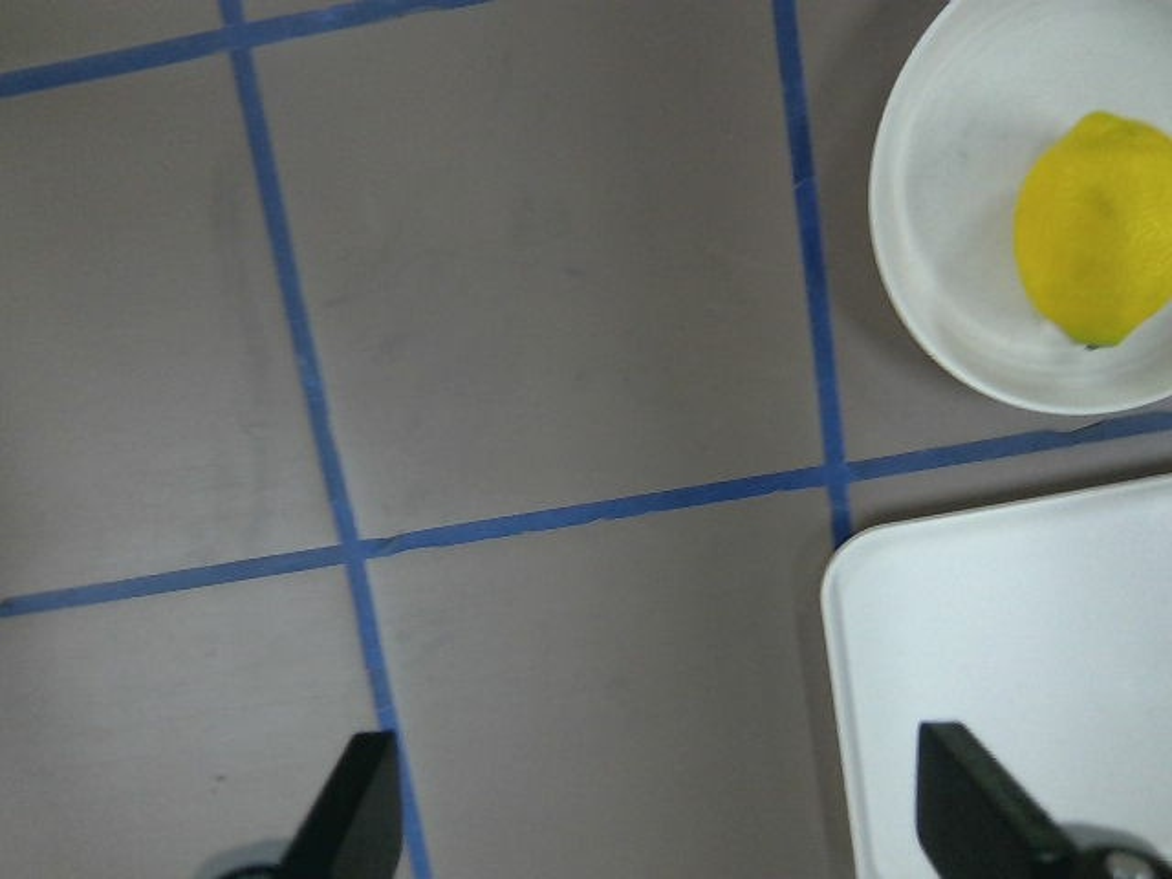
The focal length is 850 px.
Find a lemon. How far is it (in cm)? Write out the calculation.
Pixel: (1099, 229)
Endpoints: (1092, 114), (1092, 347)
Span in the image = 347 − 114 = 233 px
Physical span ≈ 9.3 cm
Distance = focal length × physical span ÷ span in the image = 850 × 9.3 ÷ 233 = 33.9 cm
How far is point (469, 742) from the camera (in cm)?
40.3
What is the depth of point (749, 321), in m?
0.364
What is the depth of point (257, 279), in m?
0.360
